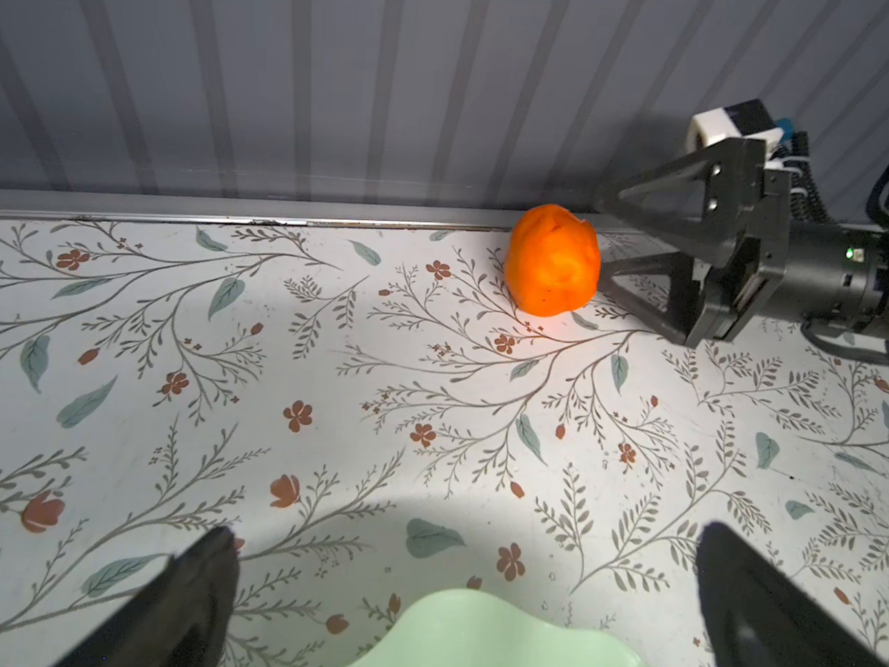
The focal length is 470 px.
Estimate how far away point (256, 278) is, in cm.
31.8
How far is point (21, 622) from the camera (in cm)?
19.3
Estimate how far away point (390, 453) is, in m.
0.273
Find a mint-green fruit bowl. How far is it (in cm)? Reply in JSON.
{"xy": [462, 645], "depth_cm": 17.9}
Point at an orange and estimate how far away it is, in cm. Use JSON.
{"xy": [555, 260], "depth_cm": 31.2}
